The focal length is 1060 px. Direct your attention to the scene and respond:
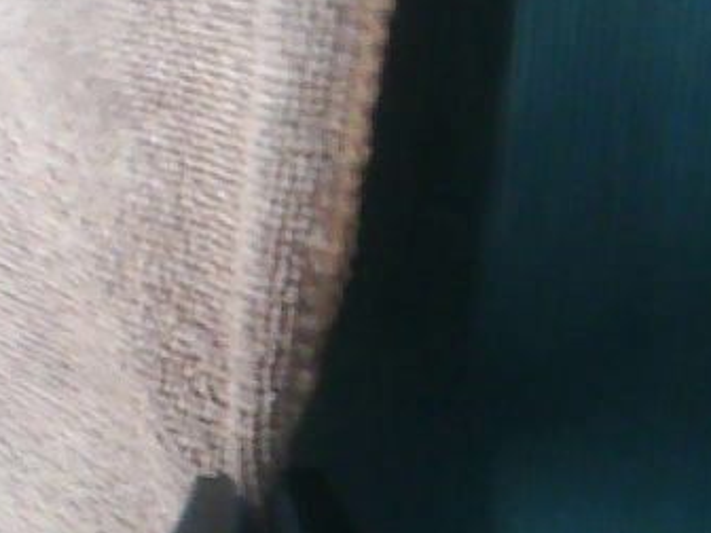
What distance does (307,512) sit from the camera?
10.4 centimetres

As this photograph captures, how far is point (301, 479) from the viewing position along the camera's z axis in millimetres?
114

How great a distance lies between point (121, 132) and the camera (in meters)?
0.134

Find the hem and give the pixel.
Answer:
(269, 443)

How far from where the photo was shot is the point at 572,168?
12.0 cm

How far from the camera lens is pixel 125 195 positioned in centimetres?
13.6

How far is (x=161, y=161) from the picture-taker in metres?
0.133
